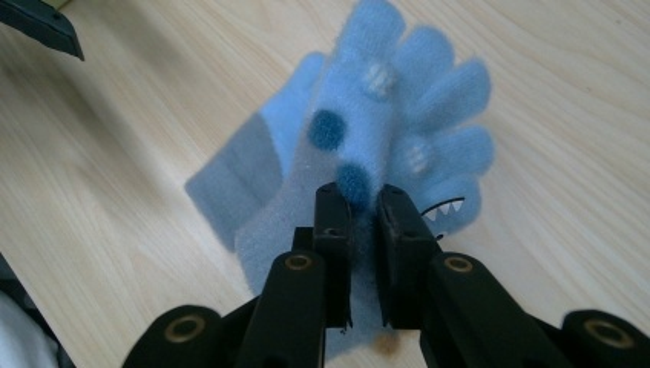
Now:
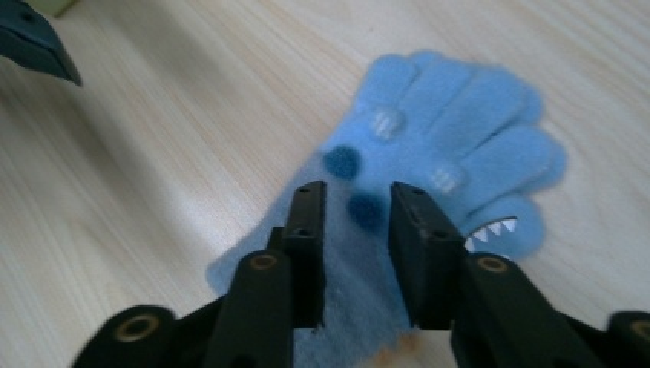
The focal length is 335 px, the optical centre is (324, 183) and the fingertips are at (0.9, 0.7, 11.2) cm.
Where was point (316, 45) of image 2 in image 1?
[248, 45]
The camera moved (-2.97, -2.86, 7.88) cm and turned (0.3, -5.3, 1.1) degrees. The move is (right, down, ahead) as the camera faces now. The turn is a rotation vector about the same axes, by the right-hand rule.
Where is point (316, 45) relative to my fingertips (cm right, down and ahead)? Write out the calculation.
In image 1: (248, 45)
Lens distortion: small
Without the rotation = (248, 45) rotated by (-0.3, 5.3, -1.1) degrees = (278, 50)
Shift in x = 278 − 316 = -38 px
Pixels from centre = 278 − 324 = -46 px
Depth = (focal length × move right − pixels from centre × move ahead) / shift = (335 × (-2.97) − (-46) × 7.88) / (-38) = (-994.95 − (-362.48)) / (-38) = -632.47 / (-38) = 16.6 cm
Right of the camera = (x − centre x) × depth / focal length = (316 − 324) × 16.6 / 335 = -0.4 cm
Down from the camera = (y − centre y) × depth / focal length = (45 − 183) × 16.6 / 335 = -6.8 cm
From the fingertips = (right, down, depth) − fingertips = (-0.4, -6.8, 16.6) − (0.9, 0.7, 11.2) = (-1.3, -7.5, 5.4) cm
Would closing now pinch that exact spot? no
